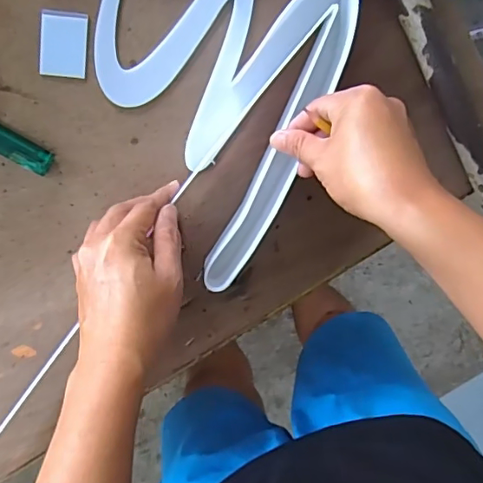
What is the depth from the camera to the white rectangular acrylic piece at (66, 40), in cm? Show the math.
Edge pixels: (63, 11), (63, 77)
Actual size parallel to the image plane ≈ 5.7 cm
Size in the image = 77 - 11 = 66 px
Focal length ≈ 520 px
Depth = focal length × actual size / size in the image = 520 × 5.7 / 66 = 44.9 cm
